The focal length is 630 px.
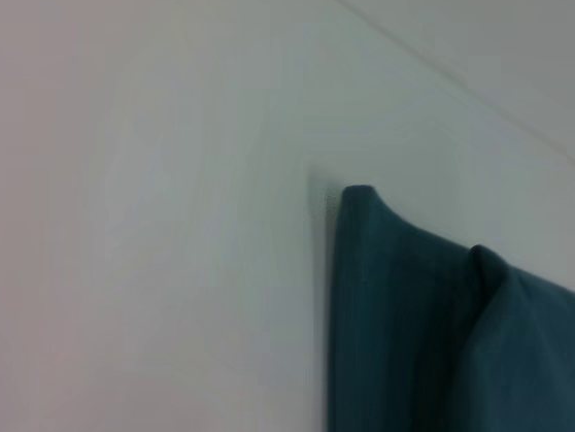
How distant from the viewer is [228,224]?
0.727 feet

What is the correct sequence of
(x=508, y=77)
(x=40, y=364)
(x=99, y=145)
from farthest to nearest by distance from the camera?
(x=508, y=77)
(x=99, y=145)
(x=40, y=364)

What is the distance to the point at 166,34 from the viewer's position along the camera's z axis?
242 millimetres

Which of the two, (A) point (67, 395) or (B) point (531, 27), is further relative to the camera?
(B) point (531, 27)

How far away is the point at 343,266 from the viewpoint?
9.38 inches

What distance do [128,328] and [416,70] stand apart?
215 mm

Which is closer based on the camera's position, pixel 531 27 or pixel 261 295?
pixel 261 295

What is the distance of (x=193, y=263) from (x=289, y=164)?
0.064 m

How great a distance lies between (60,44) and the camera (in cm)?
21.3

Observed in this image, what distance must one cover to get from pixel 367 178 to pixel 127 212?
11.3 cm

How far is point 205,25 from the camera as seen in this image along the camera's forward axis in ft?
0.840

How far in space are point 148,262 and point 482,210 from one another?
181mm

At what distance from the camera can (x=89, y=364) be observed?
0.579 feet

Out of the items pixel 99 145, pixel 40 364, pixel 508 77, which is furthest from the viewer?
pixel 508 77

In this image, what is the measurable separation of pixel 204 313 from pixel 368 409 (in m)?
0.066

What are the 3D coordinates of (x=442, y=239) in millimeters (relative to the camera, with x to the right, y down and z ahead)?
(67, 10, 270)

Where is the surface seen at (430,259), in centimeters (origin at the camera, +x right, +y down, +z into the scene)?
(6.0, 1.8, 26.3)

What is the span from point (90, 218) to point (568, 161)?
0.301 meters

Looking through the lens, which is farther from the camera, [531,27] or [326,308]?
[531,27]

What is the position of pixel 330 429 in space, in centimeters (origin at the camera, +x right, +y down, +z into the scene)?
(1.4, 7.1, 21.1)

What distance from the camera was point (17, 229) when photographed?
18.0 centimetres

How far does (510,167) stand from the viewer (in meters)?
0.343

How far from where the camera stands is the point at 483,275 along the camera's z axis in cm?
25.3
